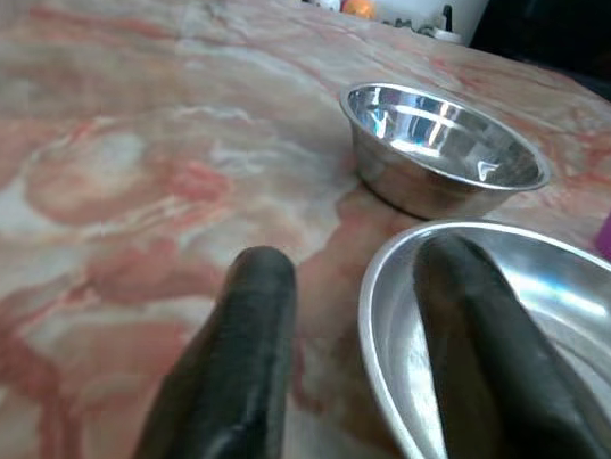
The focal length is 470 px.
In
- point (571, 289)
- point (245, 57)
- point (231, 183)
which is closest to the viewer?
point (571, 289)

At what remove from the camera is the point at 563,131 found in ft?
1.876

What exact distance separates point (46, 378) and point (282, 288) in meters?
0.112

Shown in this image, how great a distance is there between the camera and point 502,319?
69mm

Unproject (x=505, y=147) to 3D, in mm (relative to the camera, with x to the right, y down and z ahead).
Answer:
(147, -60, 334)

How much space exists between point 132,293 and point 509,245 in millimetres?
186

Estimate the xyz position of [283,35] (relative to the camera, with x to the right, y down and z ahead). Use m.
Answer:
(-0.026, -0.242, 0.587)

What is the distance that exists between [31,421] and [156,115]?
229 mm

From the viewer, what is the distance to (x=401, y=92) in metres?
0.347

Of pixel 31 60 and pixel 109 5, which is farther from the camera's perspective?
pixel 109 5

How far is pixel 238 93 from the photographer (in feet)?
1.288

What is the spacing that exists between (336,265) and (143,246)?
94 mm

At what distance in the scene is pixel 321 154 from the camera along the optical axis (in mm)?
338

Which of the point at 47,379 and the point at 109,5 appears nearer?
the point at 47,379

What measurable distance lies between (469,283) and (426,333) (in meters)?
0.022

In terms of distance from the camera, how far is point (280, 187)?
0.288 m

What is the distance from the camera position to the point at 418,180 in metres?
0.267

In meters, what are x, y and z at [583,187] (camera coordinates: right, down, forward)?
(0.262, -0.040, 0.425)

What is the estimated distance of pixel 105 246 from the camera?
0.689 ft

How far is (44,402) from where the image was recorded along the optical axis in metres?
0.147

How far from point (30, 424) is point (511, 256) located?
0.221 metres

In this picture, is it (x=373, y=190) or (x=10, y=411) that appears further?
(x=373, y=190)

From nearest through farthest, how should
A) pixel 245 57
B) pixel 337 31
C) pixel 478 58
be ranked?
pixel 245 57 → pixel 337 31 → pixel 478 58
